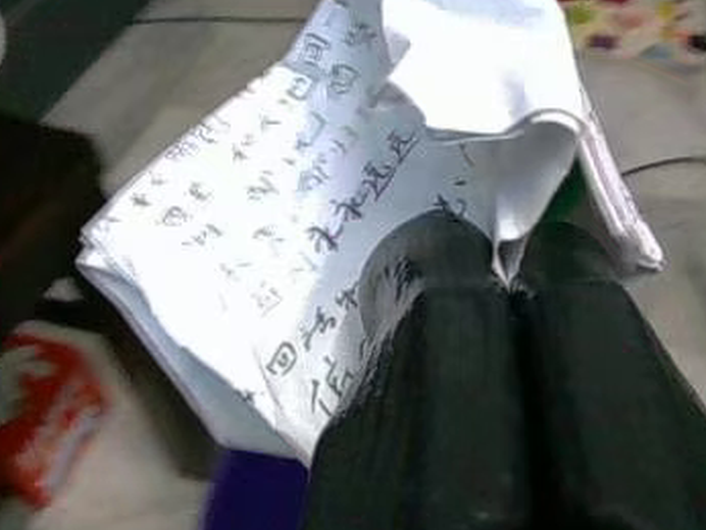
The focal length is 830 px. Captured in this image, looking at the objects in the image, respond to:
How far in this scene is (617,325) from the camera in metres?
0.068

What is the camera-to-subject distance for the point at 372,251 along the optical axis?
0.115 m

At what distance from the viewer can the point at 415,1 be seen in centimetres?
10.7

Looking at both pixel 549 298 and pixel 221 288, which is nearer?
pixel 549 298

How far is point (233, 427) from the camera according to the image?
0.393 ft

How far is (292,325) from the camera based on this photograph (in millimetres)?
121

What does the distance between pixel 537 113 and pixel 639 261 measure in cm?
2.6

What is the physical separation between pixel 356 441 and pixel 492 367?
12mm

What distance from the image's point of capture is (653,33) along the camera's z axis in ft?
4.135

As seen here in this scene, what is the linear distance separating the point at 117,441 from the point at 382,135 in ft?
2.744

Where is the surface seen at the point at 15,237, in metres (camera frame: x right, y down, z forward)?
(-0.198, -0.017, 0.505)

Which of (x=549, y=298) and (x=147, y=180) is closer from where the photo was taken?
(x=549, y=298)

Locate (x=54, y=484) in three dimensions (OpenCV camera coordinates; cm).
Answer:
(-29.5, 21.6, 86.2)

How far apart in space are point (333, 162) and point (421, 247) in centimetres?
5.0

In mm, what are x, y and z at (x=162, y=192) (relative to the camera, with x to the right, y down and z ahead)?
(-29, -11, 128)

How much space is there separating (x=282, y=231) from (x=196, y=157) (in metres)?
0.018

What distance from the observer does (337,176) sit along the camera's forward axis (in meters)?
0.132

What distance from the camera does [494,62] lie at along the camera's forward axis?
9.6 cm

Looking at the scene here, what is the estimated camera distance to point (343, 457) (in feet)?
0.210

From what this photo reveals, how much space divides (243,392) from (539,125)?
55 millimetres
